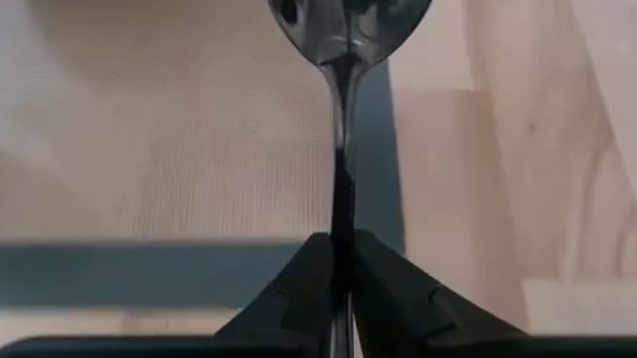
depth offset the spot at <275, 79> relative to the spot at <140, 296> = 0.04 m
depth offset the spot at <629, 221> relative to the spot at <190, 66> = -0.03 m
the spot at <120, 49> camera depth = 0.19 m
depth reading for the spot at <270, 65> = 0.19 m
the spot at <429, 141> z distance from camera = 0.17 m
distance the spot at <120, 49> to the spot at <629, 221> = 0.22 m
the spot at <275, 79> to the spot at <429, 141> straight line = 0.07 m
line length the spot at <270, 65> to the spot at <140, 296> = 0.11 m
